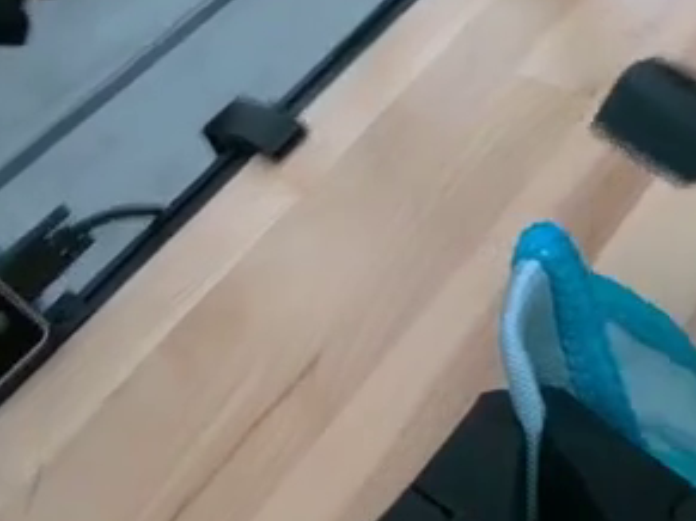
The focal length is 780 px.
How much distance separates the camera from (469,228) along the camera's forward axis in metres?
0.318

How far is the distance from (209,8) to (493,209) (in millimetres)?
2223

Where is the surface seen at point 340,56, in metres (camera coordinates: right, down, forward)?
(-0.002, -0.111, 0.429)

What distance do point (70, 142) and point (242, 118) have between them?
186.2 cm

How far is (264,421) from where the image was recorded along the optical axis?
0.958 ft

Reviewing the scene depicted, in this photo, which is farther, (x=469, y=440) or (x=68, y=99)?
(x=68, y=99)

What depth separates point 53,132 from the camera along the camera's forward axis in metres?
2.184

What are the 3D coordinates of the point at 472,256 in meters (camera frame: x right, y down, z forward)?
(0.051, -0.001, 0.308)

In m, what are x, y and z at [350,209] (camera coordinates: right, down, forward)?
(0.002, -0.023, 0.350)

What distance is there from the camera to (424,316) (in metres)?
0.297

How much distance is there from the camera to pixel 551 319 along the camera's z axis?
0.106 meters

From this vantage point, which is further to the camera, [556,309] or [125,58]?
[125,58]

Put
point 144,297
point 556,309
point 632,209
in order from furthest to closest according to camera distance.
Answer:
point 144,297 > point 632,209 > point 556,309

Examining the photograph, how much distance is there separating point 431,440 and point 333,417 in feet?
0.130

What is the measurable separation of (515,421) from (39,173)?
7.067 ft

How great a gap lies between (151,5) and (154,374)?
2.372m

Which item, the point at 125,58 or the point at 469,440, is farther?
the point at 125,58

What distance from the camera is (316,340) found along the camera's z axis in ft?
1.013

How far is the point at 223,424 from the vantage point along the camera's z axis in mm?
298

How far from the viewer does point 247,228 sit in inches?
14.33

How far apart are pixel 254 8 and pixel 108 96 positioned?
0.474 metres

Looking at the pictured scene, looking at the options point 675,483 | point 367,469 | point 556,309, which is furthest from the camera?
point 367,469

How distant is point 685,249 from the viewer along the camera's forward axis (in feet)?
0.905
